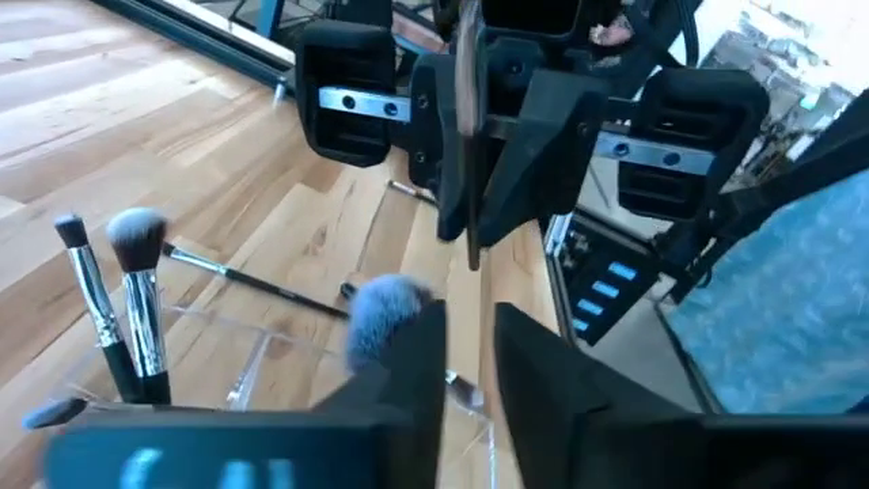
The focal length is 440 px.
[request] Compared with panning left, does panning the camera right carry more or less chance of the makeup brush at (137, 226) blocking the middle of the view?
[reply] Less.
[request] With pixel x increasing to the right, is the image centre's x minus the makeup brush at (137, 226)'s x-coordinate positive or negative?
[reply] Positive.
